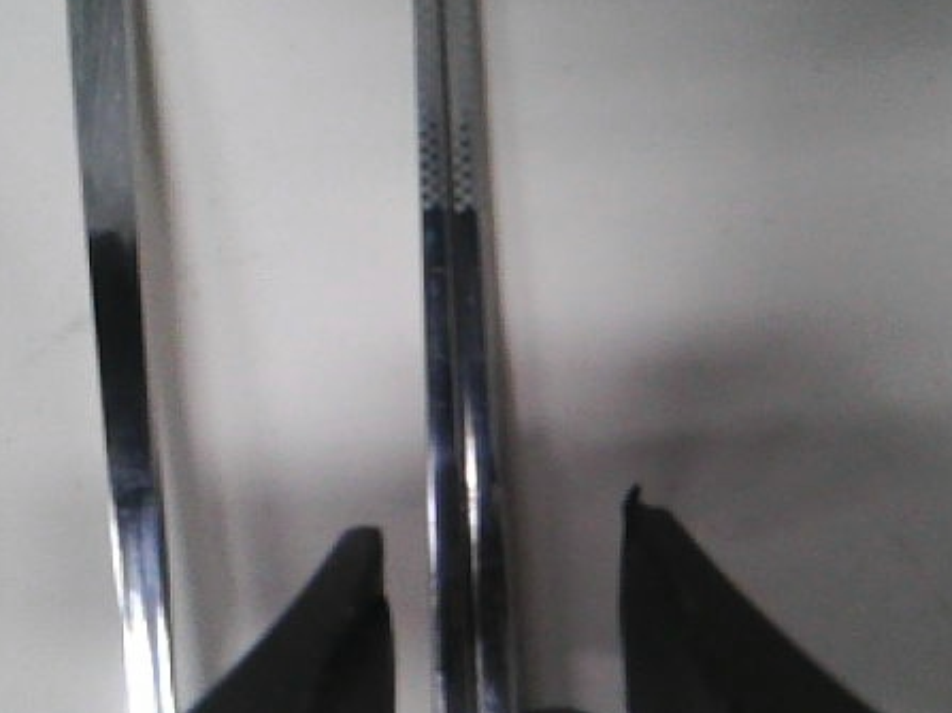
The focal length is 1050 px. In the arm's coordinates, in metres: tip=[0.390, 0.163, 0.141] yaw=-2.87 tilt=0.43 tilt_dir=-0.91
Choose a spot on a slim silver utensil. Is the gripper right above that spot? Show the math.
Slim silver utensil: at (113, 101)
Spot straight below the gripper: (541, 557)
Offset right in the picture ≈ -0.055 m
Offset up in the picture ≈ 0.062 m
Picture right, in the arm's axes = (cos(yaw), sin(yaw)) = (cos(-2.87), sin(-2.87)) = (-0.963, -0.268)
Picture up, in the arm's axes = (-sin(yaw), cos(yaw)) = (0.268, -0.963)
Move = offset right × picture right + offset up × picture up = -0.055 × (-0.963, -0.268) + 0.062 × (0.268, -0.963) = (0.070, -0.045) m
Goal = tip + move = (0.390, 0.163) + (0.070, -0.045) = (0.460, 0.118) m
Length of the move = √(0.070² + (-0.045)²) = 0.083 m
Lined up (within 0.02 m)? 0.083 ≥ 0.02, so no
